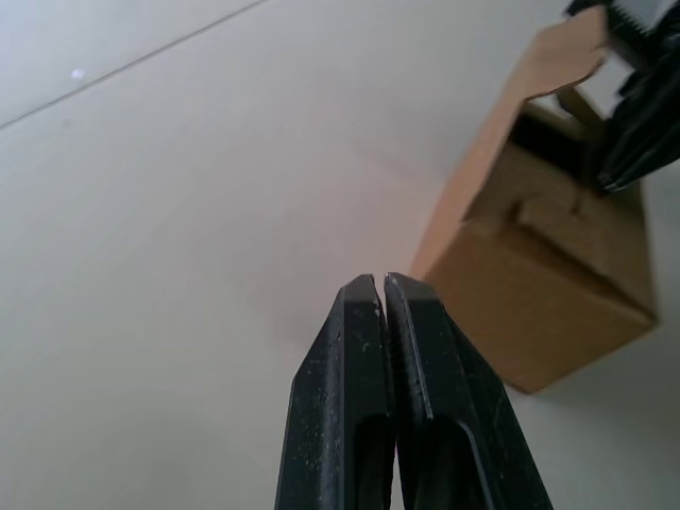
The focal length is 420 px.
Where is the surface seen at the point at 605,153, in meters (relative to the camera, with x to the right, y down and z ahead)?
(0.097, -0.037, 0.151)

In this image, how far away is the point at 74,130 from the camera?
18.8 centimetres

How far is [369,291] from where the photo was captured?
82 mm

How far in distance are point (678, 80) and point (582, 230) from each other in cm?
6.9

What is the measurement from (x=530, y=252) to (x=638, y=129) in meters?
0.068

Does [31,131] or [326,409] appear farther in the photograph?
[31,131]

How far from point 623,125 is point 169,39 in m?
0.241

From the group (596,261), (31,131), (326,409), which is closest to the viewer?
(326,409)

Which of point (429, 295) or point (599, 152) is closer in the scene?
point (429, 295)

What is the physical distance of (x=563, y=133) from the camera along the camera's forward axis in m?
0.163

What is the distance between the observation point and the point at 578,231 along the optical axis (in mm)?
131

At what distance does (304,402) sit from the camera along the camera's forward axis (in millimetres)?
63

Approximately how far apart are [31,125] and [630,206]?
0.251 m

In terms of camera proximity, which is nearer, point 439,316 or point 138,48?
point 439,316

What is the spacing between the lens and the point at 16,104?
0.184 meters

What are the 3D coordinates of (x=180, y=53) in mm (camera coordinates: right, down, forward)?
(-93, -117, 242)

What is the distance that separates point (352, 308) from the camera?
0.243ft

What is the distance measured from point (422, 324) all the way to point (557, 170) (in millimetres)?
112

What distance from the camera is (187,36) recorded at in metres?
0.257

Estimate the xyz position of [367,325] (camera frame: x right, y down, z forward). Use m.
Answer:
(0.005, 0.012, 0.071)

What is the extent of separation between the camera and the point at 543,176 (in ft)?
0.472

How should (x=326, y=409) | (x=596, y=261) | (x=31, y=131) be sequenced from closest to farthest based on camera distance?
(x=326, y=409) < (x=596, y=261) < (x=31, y=131)
